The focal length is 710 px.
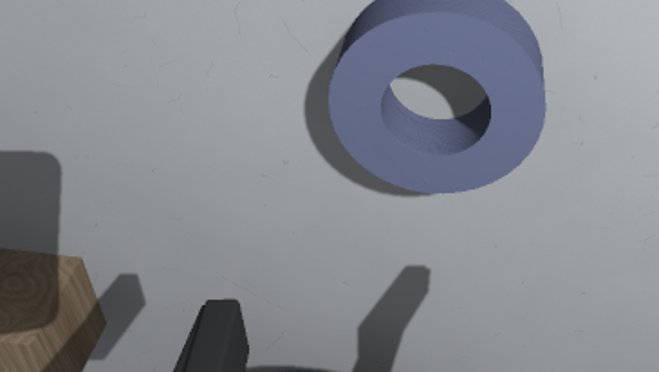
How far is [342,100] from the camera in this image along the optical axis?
207mm

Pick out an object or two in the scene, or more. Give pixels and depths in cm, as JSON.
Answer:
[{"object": "cube", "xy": [15, 325], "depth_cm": 28.3}]

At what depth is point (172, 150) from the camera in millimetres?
259

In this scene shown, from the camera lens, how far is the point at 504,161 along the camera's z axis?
8.31 inches

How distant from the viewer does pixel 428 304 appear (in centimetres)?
29.0

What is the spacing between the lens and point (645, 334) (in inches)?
11.01

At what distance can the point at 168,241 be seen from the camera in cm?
29.2

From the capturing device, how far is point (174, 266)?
0.991 ft
